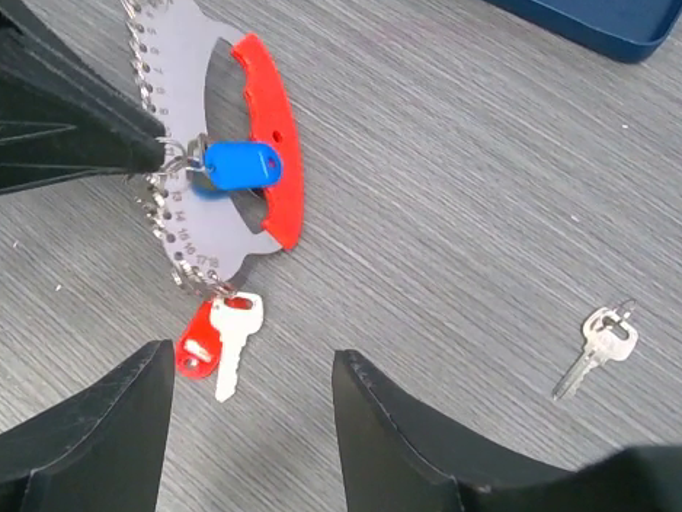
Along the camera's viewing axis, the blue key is 0.260 meters out.
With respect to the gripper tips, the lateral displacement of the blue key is 0.008 meters left.
